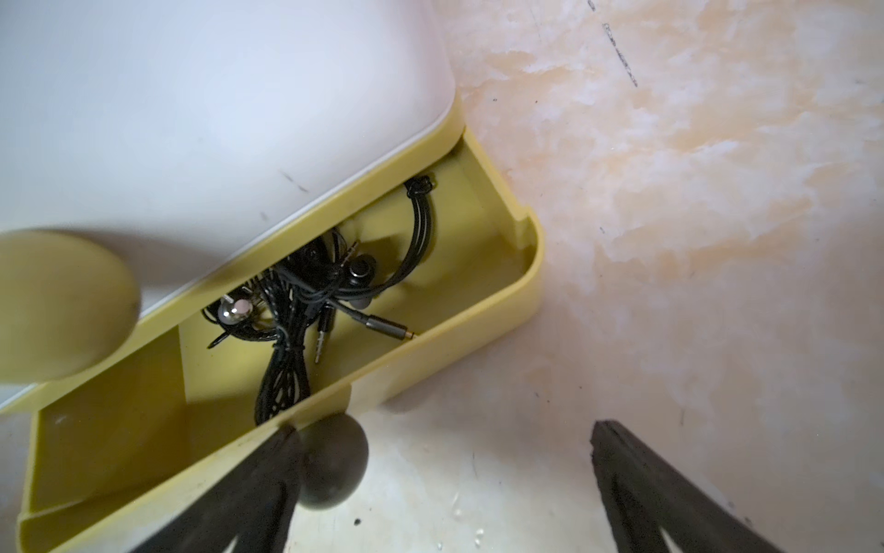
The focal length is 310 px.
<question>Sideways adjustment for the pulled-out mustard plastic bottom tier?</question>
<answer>15 centimetres to the left</answer>
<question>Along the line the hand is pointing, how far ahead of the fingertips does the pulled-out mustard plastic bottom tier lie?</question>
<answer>3 centimetres</answer>
